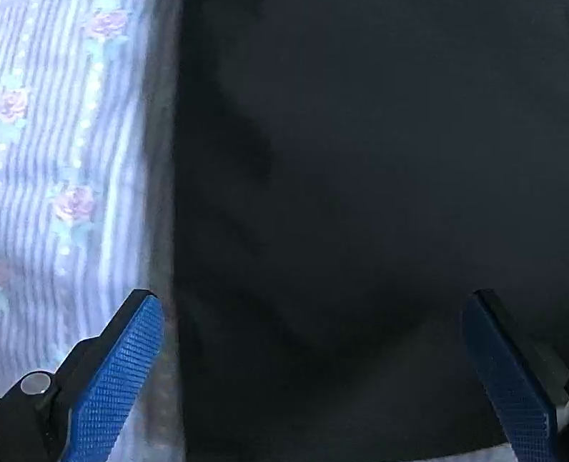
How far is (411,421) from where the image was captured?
147 millimetres

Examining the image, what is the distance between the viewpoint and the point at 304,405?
0.153 metres

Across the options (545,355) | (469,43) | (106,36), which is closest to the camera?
(545,355)

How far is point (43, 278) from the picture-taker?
0.675ft

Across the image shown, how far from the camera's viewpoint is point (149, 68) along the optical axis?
199 mm

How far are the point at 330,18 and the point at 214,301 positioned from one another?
113mm

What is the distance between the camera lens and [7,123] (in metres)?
0.208

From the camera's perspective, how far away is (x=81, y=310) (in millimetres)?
203

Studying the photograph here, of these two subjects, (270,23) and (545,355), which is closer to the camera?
(545,355)

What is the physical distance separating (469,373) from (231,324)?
0.285 ft

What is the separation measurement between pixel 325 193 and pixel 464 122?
0.184 ft

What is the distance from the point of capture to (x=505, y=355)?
84 millimetres

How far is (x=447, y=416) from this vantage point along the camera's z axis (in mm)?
146

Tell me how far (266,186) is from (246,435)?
9.6 centimetres

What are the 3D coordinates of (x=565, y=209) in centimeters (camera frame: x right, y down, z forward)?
(10.2, -0.5, 13.8)

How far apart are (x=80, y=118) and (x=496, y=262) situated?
0.200 metres

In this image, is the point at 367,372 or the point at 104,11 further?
the point at 104,11

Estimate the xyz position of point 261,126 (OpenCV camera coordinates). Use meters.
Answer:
(-0.008, -0.037, 0.152)

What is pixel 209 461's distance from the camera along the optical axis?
0.535 ft

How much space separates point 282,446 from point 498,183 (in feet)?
0.416

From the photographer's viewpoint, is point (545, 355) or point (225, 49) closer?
point (545, 355)

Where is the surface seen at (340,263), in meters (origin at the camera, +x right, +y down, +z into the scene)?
(0.019, 0.011, 0.147)

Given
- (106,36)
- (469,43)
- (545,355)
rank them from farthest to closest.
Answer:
1. (106,36)
2. (469,43)
3. (545,355)
